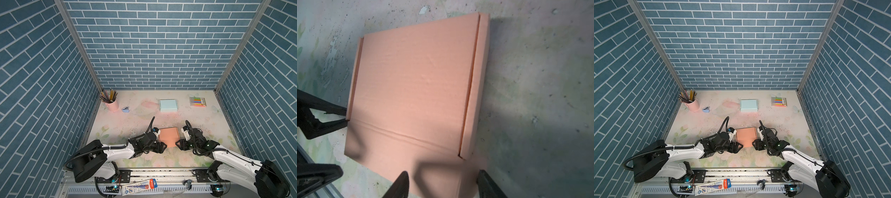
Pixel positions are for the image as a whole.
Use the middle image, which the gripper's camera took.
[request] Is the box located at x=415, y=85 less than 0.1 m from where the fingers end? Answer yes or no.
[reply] yes
